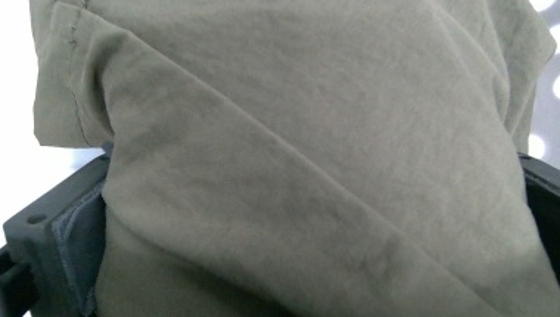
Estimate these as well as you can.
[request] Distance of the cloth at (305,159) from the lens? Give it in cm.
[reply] 6 cm or so.
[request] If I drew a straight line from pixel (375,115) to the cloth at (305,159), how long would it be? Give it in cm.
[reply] roughly 2 cm
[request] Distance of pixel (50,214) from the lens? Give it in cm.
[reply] Roughly 7 cm.
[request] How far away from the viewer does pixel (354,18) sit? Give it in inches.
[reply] I'd estimate 3 in.
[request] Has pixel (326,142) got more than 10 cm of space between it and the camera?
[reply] no
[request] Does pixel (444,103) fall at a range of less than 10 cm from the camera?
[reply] yes
